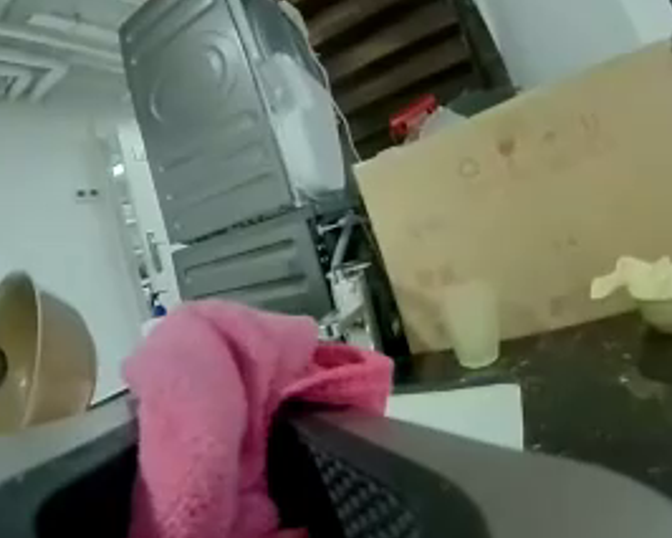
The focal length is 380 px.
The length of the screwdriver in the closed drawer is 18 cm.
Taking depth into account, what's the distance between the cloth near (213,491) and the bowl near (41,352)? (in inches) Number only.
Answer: 5.3
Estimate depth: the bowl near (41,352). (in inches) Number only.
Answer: 6.0
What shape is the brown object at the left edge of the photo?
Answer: It is round, like a bowl or pan with curved sides.
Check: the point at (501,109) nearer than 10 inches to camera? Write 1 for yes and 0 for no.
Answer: 0
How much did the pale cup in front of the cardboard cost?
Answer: Can't tell from the photo.
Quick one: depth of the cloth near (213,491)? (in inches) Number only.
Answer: 3.2
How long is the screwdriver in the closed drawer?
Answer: The screwdriver in the closed drawer is 18 cm long.
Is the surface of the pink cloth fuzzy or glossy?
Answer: Fuzzy
